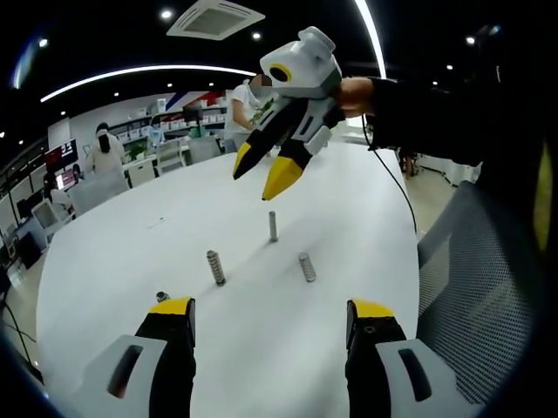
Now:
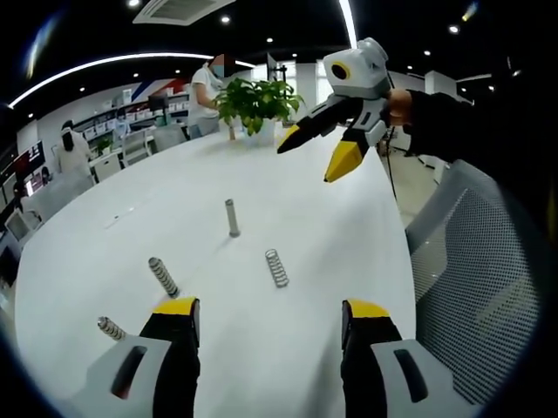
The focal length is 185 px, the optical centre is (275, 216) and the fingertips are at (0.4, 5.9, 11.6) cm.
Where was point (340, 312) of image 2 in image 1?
[346, 311]
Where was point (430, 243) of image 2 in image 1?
[437, 257]
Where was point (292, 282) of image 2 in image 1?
[320, 281]
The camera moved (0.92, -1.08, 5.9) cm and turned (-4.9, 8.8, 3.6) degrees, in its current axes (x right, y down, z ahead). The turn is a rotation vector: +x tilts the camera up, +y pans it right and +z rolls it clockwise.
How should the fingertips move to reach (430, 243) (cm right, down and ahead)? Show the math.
In image 1: (437, 257)
Lens distortion: too large to triangulate
Depth by eye ≈ 21.7 cm
Right of the camera ≈ 25.1 cm
Down from the camera ≈ 4.3 cm
From the fingertips = (right, down, depth) - fingertips = (25.1, 4.3, 21.7) - (0.4, 5.9, 11.6) = (24.7, -1.6, 10.1) cm
Is that point where the fingertips would close? no
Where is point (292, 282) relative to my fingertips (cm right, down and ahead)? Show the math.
In image 1: (320, 281)
Lens distortion: small
Corrected for the turn = (320, 281) rotated by (4.9, -8.8, -3.6) degrees = (293, 260)
Disparity in y = 260 - 282 = -22 px
Pixels from centre = 260 - 216 = 44 px
Depth = (focal length * move down - pixels from centre * move ahead) / disparity = (185 * (-1.08) - 44 * 5.9) / (-22) = (-199.8 - 259.6) / (-22) = -459.4 / (-22) = 20.9 cm
Right of the camera ≈ 2.1 cm
Down from the camera ≈ 7.8 cm
From the fingertips = (right, down, depth) - fingertips = (2.1, 7.8, 20.9) - (0.4, 5.9, 11.6) = (1.7, 1.9, 9.3) cm
Is that point where the fingertips would close? no
